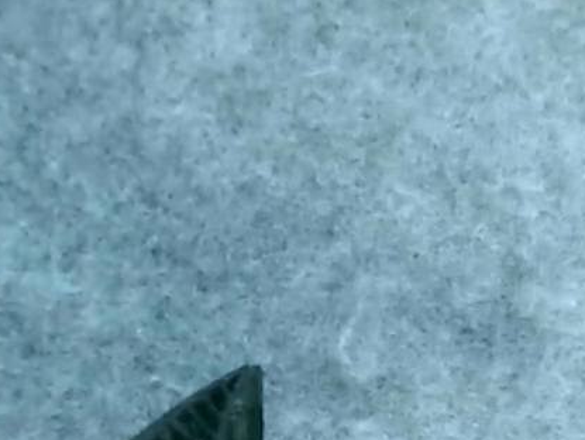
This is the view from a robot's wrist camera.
### Where along the depth axis is the spot at pixel 57,233, counting from the camera in inches? Number only.
5.2

### Based on this photo, what's the distance between the spot at pixel 344,405 and the spot at pixel 560,422 in inches? Number only.
1.8

### Find the distance between the spot at pixel 79,82 and the camera. (Unit: inches) Number only.
5.3

### Range to the spot at pixel 560,422 in inches? Number only.
5.1

